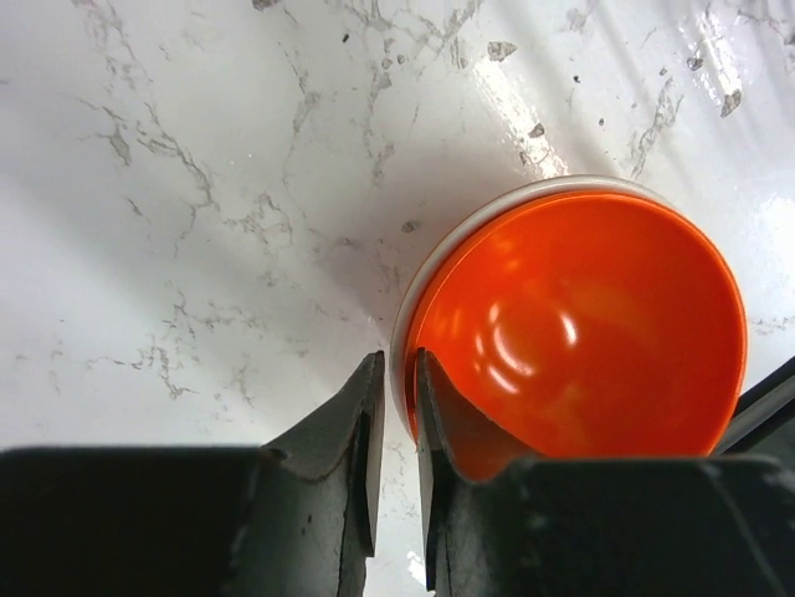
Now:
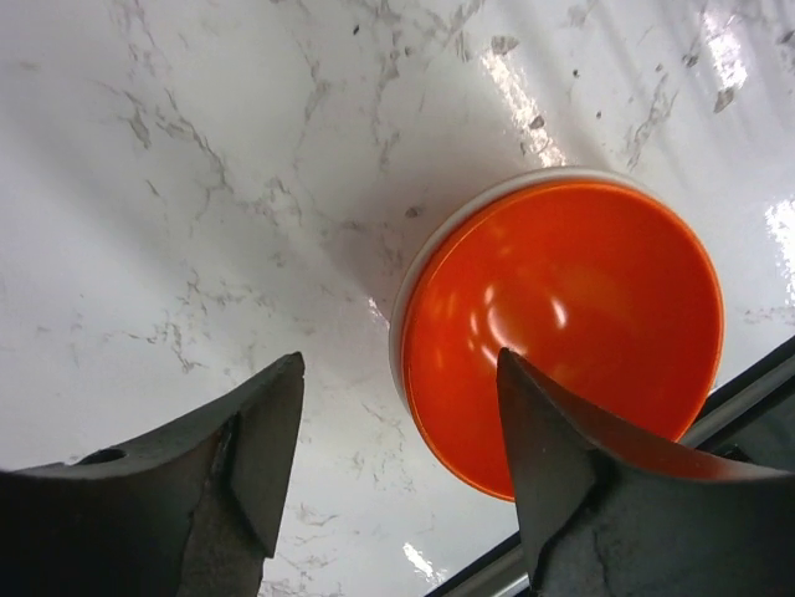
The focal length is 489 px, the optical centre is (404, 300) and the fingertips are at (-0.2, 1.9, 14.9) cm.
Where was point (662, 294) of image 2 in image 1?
[675, 309]
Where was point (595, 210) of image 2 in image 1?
[603, 223]
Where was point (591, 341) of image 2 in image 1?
[605, 359]
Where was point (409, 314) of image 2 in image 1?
[411, 333]
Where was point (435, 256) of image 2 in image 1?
[438, 273]
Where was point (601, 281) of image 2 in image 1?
[614, 296]
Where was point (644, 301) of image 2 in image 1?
[656, 317]
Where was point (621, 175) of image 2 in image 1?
[631, 184]
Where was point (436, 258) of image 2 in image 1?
[439, 275]
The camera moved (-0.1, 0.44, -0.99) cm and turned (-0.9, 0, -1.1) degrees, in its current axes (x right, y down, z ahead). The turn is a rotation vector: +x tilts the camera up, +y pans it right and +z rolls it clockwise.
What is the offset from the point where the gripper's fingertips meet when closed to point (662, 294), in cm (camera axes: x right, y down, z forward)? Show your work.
Match in image 1: (675, 309)
Lens distortion: small
Corrected for the turn = (675, 309) rotated by (0.9, 0, 1.1) degrees = (675, 307)
Shift in x = 675 - 662 = 13 px
Pixels from centre = 675 - 404 = 271 px
Depth = (focal length * move right - pixels from centre * move ahead) / shift = (489 * (-0.1) - 271 * (-0.99)) / 13 = (-48.9 - (-268.29)) / 13 = 219.39 / 13 = 16.9 cm
Right of the camera = (x - centre x) * depth / focal length = (662 - 404) * 16.9 / 489 = 8.9 cm
Down from the camera = (y - centre y) * depth / focal length = (294 - 300) * 16.9 / 489 = -0.2 cm
Offset = (right, down, depth) - fingertips = (8.9, -0.2, 16.9) - (-0.2, 1.9, 14.9) = (9.1, -2.1, 2.0) cm
Is that point where the fingertips would close? no
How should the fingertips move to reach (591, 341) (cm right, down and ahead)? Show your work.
Match in image 1: (605, 359)
Lens distortion: small
Corrected for the turn = (605, 359) rotated by (0.9, 0, 1.1) degrees = (604, 355)
Shift in y = 355 - 341 = 14 px
Pixels from centre = 355 - 300 = 55 px
Depth = (focal length * move down - pixels from centre * move ahead) / shift = (489 * 0.44 - 55 * (-0.99)) / 14 = (215.16 - (-54.45)) / 14 = 269.61 / 14 = 19.3 cm
Right of the camera = (x - centre x) * depth / focal length = (591 - 404) * 19.3 / 489 = 7.4 cm
Down from the camera = (y - centre y) * depth / focal length = (341 - 300) * 19.3 / 489 = 1.6 cm
Offset = (right, down, depth) - fingertips = (7.4, 1.6, 19.3) - (-0.2, 1.9, 14.9) = (7.6, -0.3, 4.4) cm
Is that point where the fingertips would close? no
